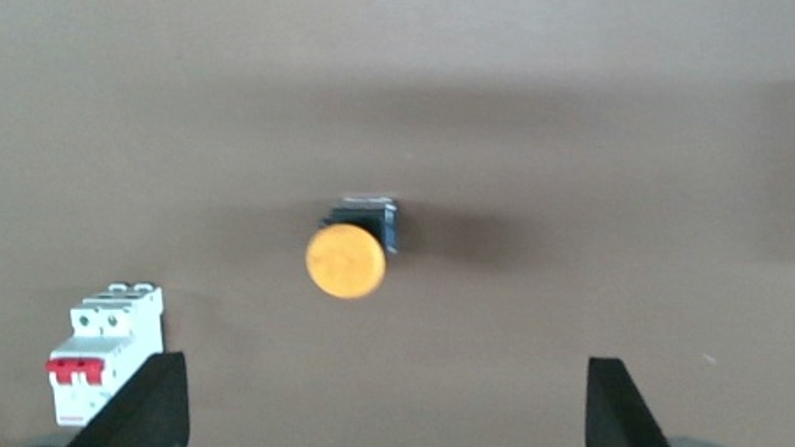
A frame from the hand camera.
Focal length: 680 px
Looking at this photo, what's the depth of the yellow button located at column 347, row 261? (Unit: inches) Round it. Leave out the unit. 14
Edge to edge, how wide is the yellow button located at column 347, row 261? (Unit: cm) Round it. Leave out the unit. 4
